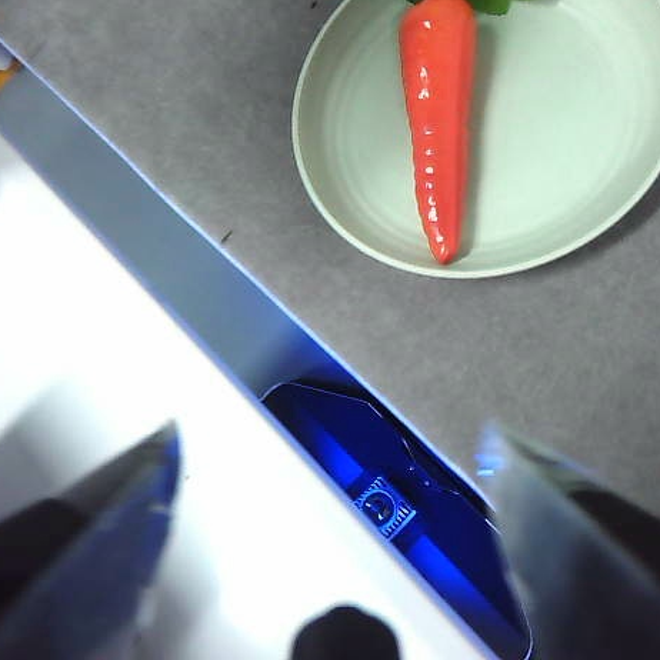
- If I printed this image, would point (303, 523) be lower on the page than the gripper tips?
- Yes.
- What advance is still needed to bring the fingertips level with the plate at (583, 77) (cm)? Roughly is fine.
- Roughly 24cm ahead of the tips.
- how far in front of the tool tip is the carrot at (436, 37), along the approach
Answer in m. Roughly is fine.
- 0.24m more.
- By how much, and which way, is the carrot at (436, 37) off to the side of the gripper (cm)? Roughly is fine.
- For the carrot at (436, 37): 5cm right.
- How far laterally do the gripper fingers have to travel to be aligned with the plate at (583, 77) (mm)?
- Should be 130mm right.
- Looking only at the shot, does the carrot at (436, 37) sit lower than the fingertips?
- No.
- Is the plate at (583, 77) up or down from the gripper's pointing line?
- Move up.
